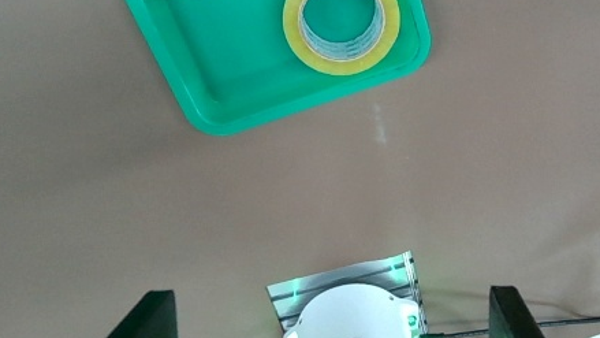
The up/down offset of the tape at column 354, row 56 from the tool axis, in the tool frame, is 7.1 cm up.
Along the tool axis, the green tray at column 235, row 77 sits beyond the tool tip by 39.6 cm.
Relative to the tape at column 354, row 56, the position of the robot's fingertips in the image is lower.
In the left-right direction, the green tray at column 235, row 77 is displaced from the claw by 13.0 cm left.
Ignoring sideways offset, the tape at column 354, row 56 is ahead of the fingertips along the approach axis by 36.5 cm.
